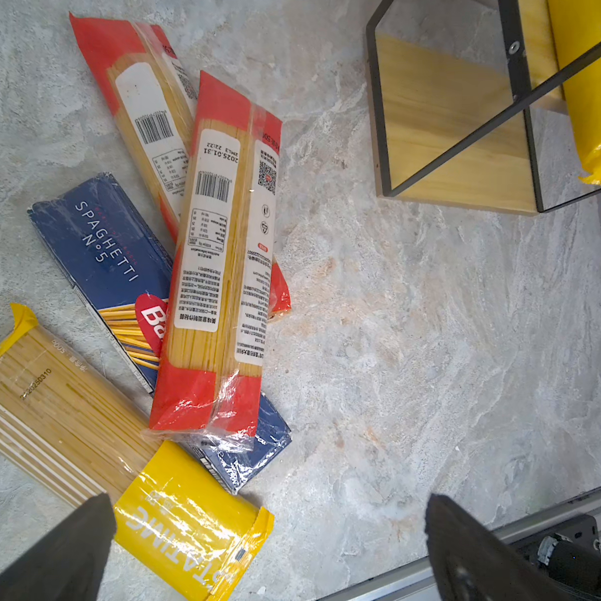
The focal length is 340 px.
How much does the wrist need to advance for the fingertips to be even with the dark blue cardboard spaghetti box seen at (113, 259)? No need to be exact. 19 centimetres from the fingertips.
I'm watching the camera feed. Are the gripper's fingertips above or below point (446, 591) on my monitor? The gripper's fingertips appear above point (446, 591) in the picture.
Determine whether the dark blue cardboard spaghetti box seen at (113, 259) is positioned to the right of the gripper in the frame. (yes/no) No.
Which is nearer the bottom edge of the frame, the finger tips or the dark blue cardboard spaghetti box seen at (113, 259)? The finger tips are nearer the bottom of the frame than the dark blue cardboard spaghetti box seen at (113, 259).
